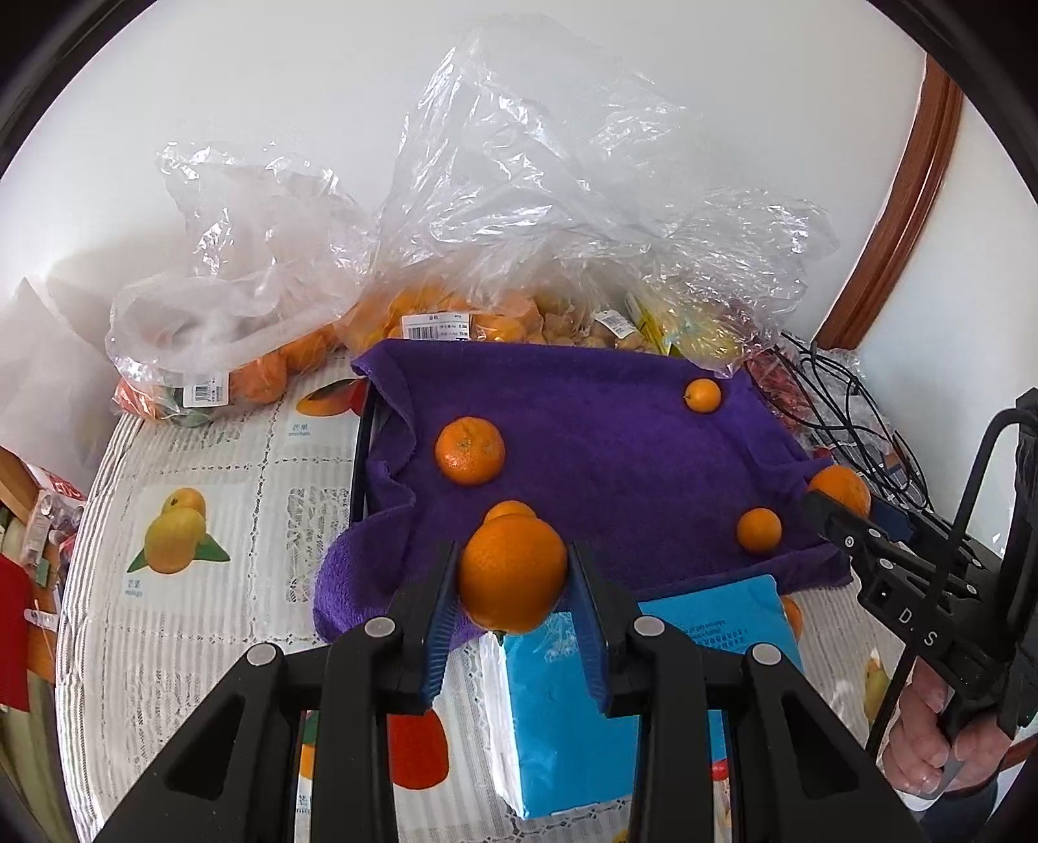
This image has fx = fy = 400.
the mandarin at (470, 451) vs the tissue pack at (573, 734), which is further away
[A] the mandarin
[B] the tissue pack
A
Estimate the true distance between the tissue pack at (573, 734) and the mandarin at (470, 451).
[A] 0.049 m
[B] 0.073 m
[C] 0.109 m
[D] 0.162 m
D
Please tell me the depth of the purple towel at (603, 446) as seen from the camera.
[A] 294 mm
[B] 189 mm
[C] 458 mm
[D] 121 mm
A
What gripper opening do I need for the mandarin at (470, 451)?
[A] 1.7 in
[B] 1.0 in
A
